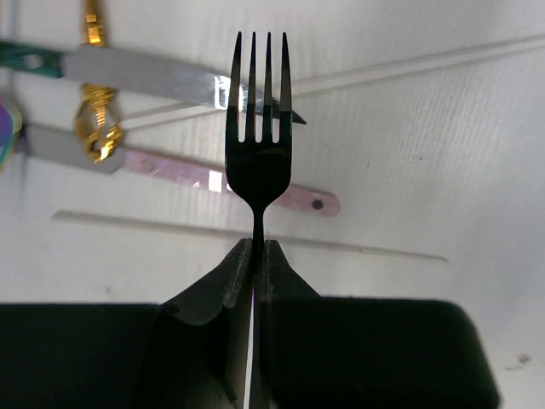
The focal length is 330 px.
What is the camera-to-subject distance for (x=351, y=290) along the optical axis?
0.663 feet

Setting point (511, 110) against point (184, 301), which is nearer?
point (184, 301)

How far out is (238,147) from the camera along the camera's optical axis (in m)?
0.130

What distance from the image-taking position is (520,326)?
20.2 cm

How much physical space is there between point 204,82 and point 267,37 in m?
0.037

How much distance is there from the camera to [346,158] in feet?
0.560

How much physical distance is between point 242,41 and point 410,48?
77 mm

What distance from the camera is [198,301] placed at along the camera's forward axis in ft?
0.263

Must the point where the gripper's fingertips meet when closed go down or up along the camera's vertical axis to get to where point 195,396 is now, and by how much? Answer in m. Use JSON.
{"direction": "down", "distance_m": 0.019}

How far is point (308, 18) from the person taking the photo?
147 mm

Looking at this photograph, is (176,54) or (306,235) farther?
(306,235)

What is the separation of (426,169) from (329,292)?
0.297 feet

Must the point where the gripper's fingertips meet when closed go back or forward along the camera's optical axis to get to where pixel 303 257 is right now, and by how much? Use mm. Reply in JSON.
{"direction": "forward", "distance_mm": 46}

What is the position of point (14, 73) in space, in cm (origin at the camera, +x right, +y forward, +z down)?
(-12.9, 16.7, -6.9)

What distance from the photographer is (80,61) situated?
0.159 m

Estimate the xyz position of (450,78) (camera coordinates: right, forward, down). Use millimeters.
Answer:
(84, 152, -60)

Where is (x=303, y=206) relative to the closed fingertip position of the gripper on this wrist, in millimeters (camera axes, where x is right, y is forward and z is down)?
(24, 32, -19)

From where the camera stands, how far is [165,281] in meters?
0.211

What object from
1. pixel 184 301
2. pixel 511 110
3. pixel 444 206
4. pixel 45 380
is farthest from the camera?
pixel 444 206

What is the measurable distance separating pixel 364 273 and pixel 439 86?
4.19 inches

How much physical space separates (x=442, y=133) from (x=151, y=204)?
0.159 metres

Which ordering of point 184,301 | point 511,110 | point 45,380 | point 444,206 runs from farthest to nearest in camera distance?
point 444,206, point 511,110, point 184,301, point 45,380

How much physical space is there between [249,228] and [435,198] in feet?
0.335

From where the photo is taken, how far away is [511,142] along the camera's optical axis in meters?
0.161

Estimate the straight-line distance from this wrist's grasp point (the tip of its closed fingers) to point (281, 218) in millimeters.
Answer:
41

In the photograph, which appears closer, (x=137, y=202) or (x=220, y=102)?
(x=220, y=102)

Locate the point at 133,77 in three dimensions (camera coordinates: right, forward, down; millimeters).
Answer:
(-67, 162, -65)
